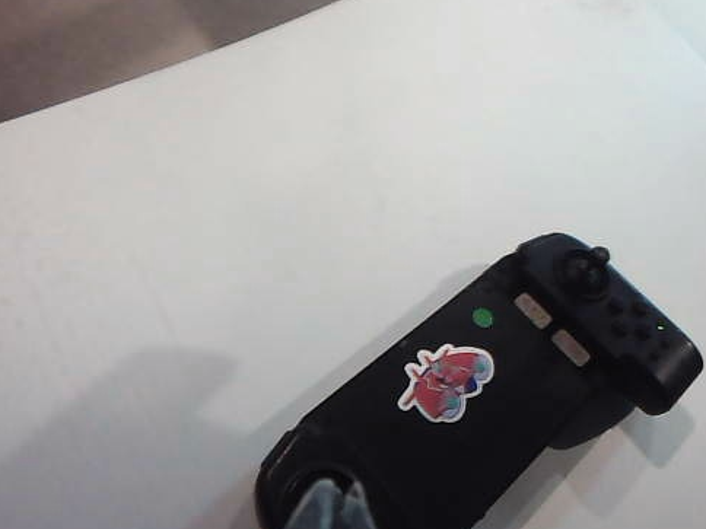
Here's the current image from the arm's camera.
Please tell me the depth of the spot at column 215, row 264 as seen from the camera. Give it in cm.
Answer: 32.8
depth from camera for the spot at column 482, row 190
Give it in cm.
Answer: 38.7
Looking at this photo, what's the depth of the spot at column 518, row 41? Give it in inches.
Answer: 17.5
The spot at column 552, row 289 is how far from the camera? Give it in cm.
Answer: 32.9
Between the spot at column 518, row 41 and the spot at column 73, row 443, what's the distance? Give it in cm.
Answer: 35.9
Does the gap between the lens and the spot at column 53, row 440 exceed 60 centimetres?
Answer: No.
